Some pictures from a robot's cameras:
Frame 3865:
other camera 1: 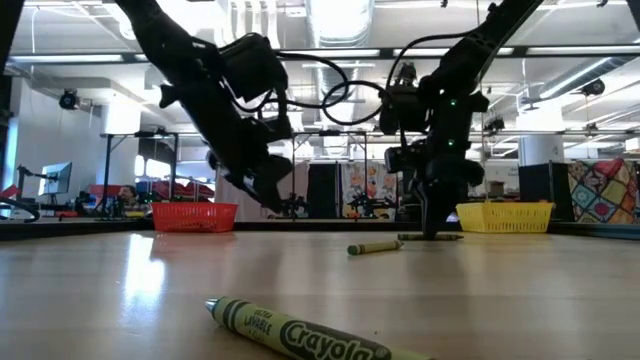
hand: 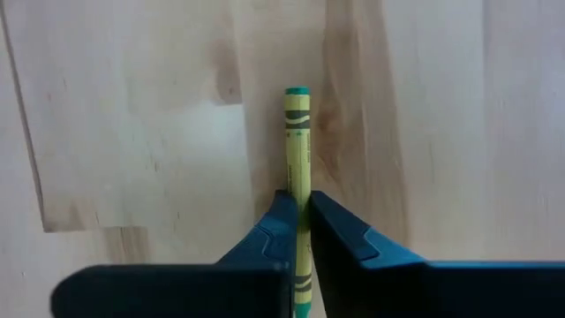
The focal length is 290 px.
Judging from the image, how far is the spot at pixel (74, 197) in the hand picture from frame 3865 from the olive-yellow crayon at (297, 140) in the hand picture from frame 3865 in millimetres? 84
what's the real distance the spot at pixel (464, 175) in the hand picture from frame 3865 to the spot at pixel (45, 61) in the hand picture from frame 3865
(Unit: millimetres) 150
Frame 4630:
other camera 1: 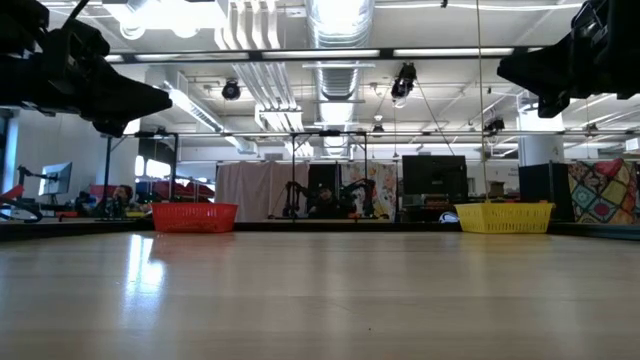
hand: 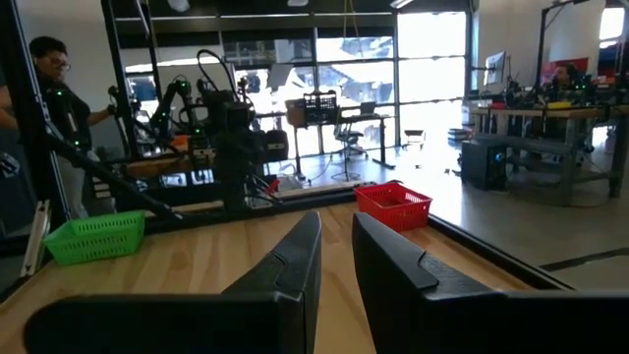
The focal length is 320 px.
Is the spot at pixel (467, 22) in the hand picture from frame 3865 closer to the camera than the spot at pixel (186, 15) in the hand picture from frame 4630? yes
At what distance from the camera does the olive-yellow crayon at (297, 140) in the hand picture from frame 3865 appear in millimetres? 95
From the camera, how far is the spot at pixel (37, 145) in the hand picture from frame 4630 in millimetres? 630
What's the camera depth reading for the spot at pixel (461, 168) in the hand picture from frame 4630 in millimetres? 3672
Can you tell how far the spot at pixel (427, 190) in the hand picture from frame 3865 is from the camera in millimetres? 101
